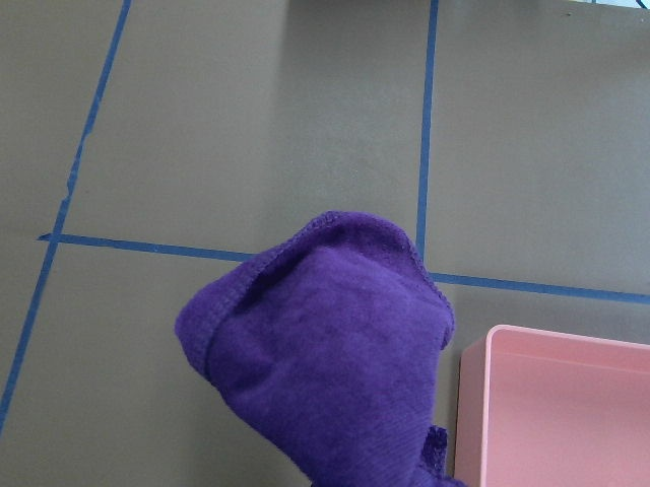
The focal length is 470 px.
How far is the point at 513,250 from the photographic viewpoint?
0.525 metres

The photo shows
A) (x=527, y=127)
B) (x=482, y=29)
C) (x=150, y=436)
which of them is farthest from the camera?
(x=482, y=29)

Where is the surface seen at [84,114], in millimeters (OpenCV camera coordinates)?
(-289, -153, 561)

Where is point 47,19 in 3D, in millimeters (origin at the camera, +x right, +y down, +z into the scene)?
(-358, -286, 599)

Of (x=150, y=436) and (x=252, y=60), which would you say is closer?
(x=150, y=436)

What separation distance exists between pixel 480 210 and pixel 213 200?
305 mm

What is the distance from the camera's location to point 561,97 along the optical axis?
1.911 ft

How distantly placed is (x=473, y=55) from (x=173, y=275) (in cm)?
45.6

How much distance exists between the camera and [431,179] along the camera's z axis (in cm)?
54.7

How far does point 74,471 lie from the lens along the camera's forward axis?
44.9 centimetres

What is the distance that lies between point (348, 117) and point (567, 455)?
0.430m

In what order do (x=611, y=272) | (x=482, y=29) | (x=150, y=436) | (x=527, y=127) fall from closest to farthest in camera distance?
(x=150, y=436), (x=611, y=272), (x=527, y=127), (x=482, y=29)

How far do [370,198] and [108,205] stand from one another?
296 mm

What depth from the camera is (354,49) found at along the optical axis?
0.596 meters

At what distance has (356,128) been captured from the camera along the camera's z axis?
1.850 ft

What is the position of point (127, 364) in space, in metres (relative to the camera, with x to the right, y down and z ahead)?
(-0.203, 0.126, 0.479)

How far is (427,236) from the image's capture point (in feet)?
1.729

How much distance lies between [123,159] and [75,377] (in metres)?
0.245

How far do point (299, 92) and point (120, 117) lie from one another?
21.6 cm

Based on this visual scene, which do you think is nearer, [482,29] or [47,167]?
[47,167]

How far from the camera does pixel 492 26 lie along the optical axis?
0.611 meters

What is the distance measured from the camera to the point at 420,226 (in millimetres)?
530

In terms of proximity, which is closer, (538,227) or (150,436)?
(150,436)
